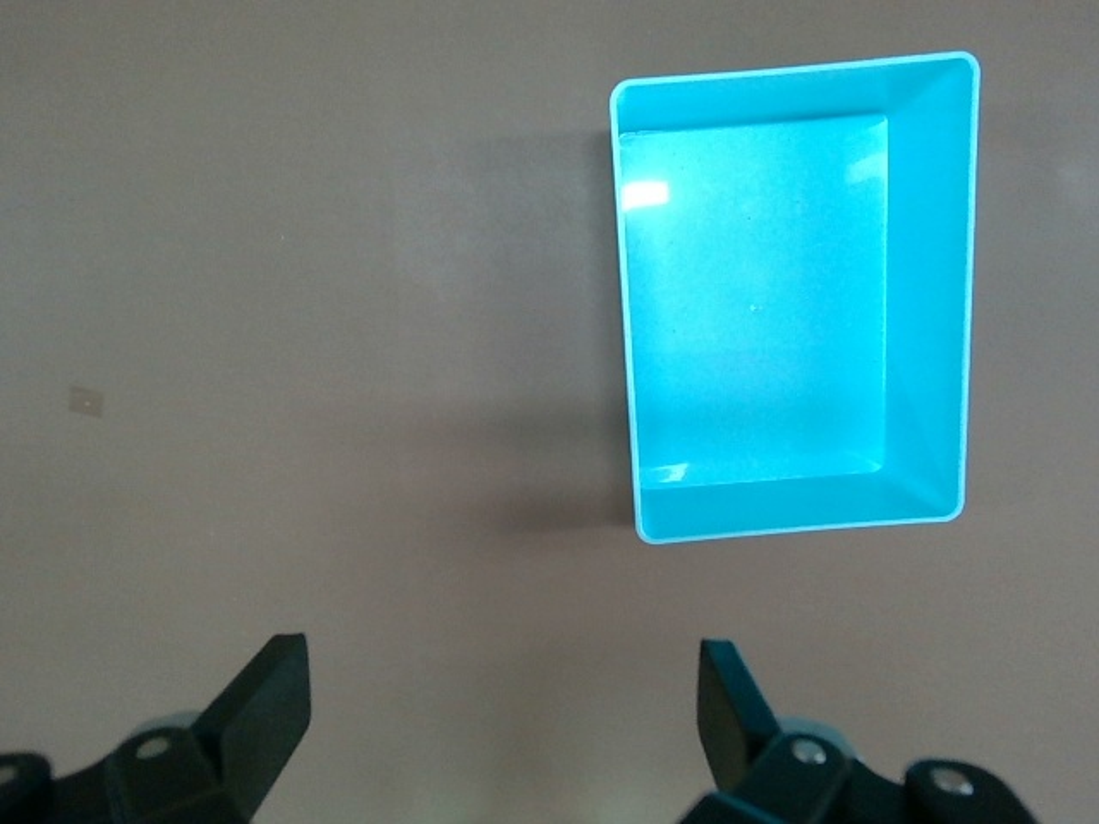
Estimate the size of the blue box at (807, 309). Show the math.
Actual span ≈ 31.8 cm
Edges: (793, 69), (820, 527)
Span in the image = √((820 - 793)² + (527 - 69)²) = 459 px
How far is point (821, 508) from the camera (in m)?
0.508
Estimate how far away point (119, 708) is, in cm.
62.0
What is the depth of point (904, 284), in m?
0.529
